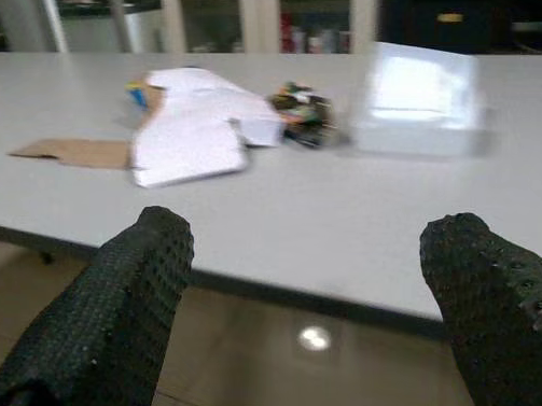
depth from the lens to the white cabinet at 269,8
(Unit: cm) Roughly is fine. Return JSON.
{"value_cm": 133}
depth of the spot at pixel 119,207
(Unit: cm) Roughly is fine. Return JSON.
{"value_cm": 35}
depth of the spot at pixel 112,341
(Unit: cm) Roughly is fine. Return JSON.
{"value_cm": 6}
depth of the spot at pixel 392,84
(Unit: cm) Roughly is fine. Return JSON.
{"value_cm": 43}
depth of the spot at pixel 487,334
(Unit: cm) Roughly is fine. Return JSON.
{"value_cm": 8}
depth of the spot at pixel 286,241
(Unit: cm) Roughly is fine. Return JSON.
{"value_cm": 29}
